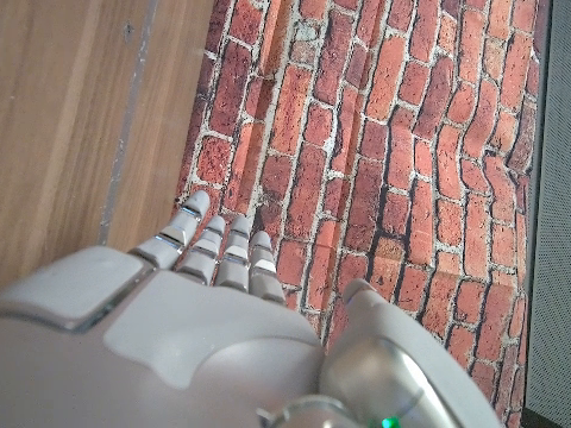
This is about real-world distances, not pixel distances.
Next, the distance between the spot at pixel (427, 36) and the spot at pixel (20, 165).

80.1 centimetres

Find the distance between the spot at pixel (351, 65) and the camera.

61.9 centimetres

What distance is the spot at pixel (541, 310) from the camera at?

120.0 centimetres

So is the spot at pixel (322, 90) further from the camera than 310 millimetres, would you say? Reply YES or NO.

YES

